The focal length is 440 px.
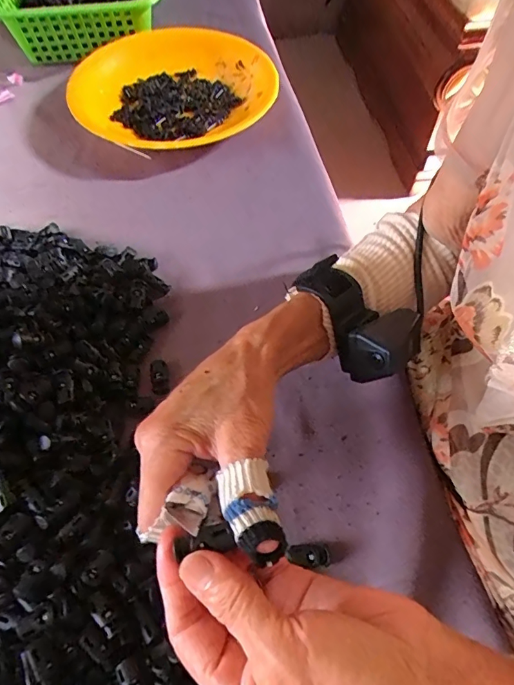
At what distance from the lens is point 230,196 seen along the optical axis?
1.622 ft

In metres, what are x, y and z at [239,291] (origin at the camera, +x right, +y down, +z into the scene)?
(-0.017, -0.048, 0.420)

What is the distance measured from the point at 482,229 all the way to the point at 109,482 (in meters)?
0.29

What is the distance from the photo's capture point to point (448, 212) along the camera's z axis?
31.6cm

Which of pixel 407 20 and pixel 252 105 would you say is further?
pixel 407 20

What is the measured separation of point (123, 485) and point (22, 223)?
0.31 m

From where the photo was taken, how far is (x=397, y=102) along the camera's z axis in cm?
124.1

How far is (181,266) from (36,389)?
18.1 cm

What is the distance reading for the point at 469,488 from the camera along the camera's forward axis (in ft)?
0.97

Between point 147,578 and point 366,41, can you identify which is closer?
point 147,578

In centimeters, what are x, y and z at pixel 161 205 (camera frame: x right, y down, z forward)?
(-10.1, -14.6, 47.5)

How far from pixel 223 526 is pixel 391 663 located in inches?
3.14

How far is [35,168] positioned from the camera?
50.9cm

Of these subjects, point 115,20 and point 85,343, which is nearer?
point 85,343

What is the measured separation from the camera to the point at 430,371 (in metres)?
0.35

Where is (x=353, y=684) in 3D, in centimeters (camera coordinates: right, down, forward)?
(3.3, 11.7, 15.2)

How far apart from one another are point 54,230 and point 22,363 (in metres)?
0.17

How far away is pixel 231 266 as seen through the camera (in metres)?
0.44

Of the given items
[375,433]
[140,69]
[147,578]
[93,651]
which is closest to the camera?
[93,651]

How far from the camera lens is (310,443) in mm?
341

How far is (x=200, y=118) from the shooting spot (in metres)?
0.55

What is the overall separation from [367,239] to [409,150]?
3.437 ft

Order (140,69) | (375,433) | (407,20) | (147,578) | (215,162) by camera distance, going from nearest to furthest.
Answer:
(147,578) < (375,433) < (215,162) < (140,69) < (407,20)
